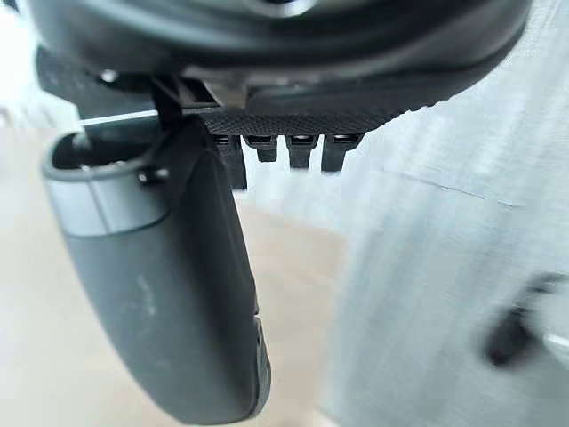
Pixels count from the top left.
Looking at this photo, is the point at (505,183) farther from the camera than the point at (172,382)? Return JSON. Answer: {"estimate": true}
Looking at this photo, is the point at (145,60) farther from the camera than the point at (477,346)? Return JSON. Answer: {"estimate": false}
Looking at this photo, is the point at (445,152) farther from the camera than the point at (330,144)? Return JSON. Answer: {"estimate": true}
